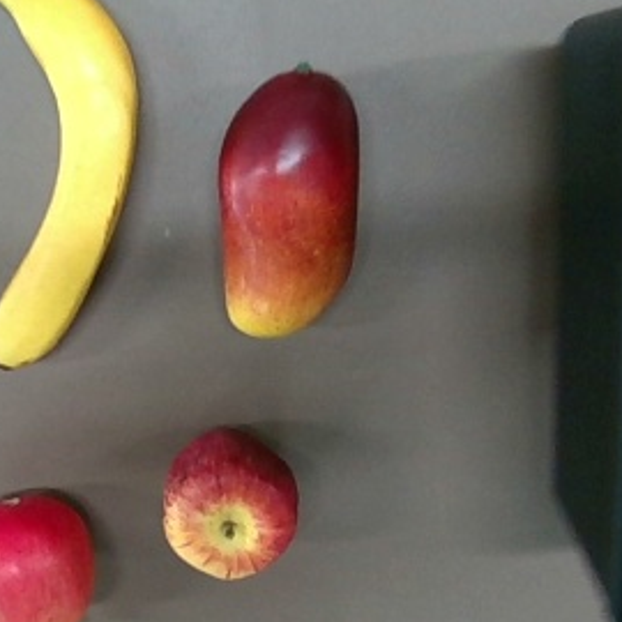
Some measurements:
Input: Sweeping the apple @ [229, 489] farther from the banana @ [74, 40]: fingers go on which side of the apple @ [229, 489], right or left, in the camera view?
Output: Left
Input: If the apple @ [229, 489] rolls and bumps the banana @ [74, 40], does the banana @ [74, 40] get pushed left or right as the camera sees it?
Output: Left
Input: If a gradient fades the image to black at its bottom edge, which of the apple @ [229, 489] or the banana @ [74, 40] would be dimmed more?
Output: The apple
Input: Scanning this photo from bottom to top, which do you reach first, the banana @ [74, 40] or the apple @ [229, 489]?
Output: The apple
